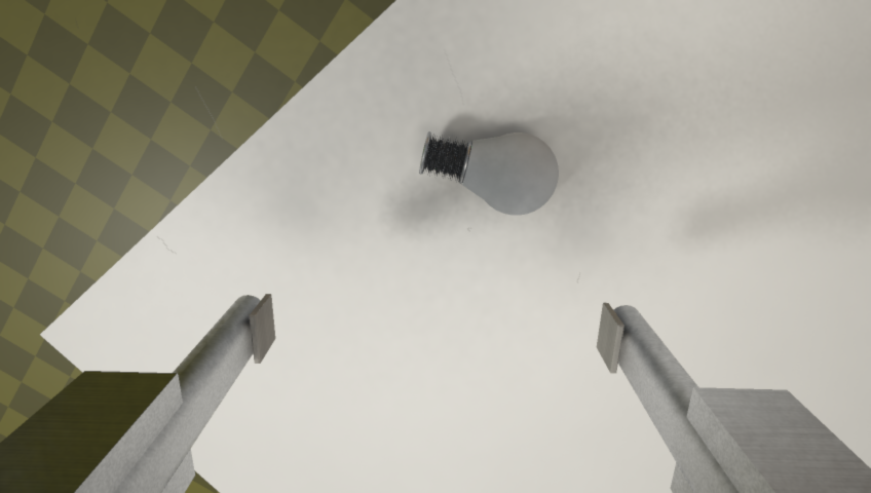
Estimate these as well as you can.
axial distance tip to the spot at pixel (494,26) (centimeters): 6.2
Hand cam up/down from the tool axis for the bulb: up
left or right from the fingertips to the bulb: right
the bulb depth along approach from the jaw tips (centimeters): 3.3
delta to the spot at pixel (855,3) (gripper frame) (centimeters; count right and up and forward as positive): 15.1, 9.9, 5.8
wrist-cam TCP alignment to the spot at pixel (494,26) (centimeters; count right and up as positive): 2.1, 9.2
